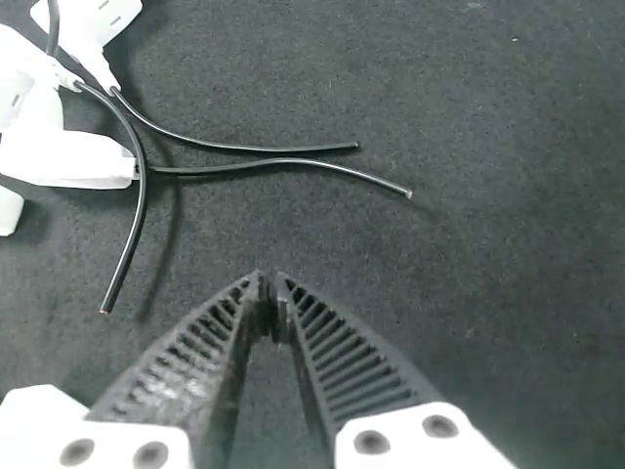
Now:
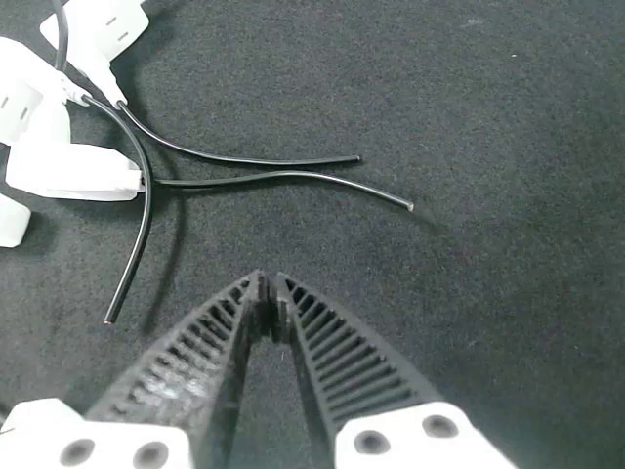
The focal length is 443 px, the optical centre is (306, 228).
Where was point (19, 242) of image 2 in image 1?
[12, 231]
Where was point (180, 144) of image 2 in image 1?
[175, 131]
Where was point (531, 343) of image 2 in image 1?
[530, 331]
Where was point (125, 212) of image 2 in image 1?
[120, 200]
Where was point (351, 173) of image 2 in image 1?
[349, 160]
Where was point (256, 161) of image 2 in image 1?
[252, 148]
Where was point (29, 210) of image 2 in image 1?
[22, 198]
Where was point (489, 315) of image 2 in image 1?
[488, 303]
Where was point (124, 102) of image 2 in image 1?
[117, 88]
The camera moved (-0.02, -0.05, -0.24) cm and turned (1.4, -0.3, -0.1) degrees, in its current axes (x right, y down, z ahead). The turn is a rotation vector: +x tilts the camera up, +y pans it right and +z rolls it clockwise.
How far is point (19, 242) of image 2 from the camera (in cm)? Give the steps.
Match in image 1: (12, 231)
Lens distortion: small
Corrected for the turn = (12, 231) rotated by (-1.4, 0.3, 0.1) degrees = (15, 241)
Parallax in x = 15 - 19 = -4 px, too small to triangulate
Depth by eye ≈ 22.0 cm
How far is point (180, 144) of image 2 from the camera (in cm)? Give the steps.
Match in image 1: (175, 131)
Lens distortion: small
Corrected for the turn = (175, 131) rotated by (-1.4, 0.3, 0.1) degrees = (178, 142)
Parallax in x = 178 - 180 = -2 px, too small to triangulate
Depth by eye ≈ 22.5 cm
